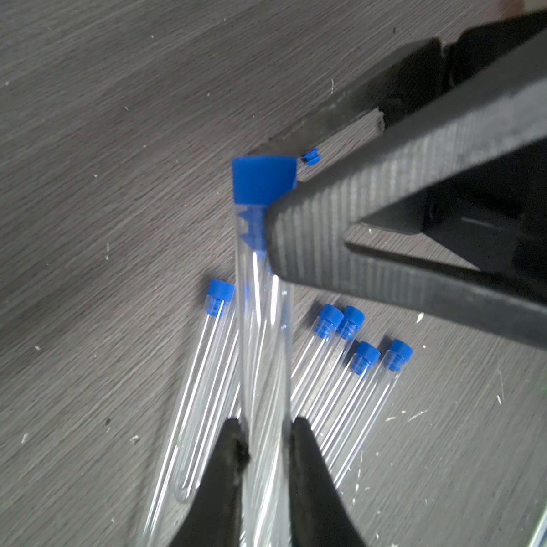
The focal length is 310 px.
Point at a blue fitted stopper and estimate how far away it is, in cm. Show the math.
Pixel: (353, 317)
Endpoints: (344, 338), (357, 308)
Apparent span = √((357 - 344)² + (338 - 308)²) = 33 px
Real span ≈ 2.2 cm
Depth = focal length × real span / apparent span = 310 × 2.2 / 33 = 20.7 cm
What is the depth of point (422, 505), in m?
0.24
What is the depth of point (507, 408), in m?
0.28
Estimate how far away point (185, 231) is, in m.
0.19
